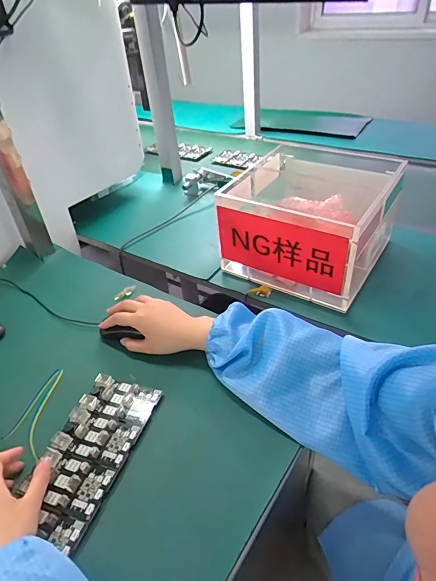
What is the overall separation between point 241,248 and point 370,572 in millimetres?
519

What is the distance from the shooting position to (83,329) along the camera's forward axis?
2.064 ft

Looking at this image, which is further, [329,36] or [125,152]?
[329,36]

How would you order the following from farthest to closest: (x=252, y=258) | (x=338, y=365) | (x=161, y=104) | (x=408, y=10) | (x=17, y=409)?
(x=408, y=10) > (x=161, y=104) > (x=252, y=258) > (x=17, y=409) > (x=338, y=365)

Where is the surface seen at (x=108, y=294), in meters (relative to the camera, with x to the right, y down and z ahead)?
(-0.195, 0.006, 0.695)

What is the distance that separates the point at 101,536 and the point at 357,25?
8.340ft

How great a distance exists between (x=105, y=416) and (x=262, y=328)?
9.03 inches

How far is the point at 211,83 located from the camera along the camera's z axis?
5.116ft

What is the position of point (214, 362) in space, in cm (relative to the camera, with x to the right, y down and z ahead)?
(-0.4, 9.7, 52.5)

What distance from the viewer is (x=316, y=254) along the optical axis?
0.612 m

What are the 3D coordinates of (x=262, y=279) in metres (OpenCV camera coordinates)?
(0.083, -0.020, 0.727)

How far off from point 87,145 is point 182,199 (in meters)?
0.256

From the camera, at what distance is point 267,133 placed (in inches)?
52.69

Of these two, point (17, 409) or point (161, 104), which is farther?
point (161, 104)

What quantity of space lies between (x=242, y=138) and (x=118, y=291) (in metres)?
0.903

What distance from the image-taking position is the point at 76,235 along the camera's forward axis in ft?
2.996

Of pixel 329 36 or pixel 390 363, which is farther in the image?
pixel 329 36

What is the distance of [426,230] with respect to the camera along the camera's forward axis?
0.794 meters

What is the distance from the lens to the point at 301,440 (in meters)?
0.453

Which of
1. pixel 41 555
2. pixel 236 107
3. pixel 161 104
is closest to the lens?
pixel 41 555

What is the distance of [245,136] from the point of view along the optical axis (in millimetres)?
1371

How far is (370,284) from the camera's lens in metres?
0.705

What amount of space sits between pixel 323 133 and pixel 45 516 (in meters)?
1.270
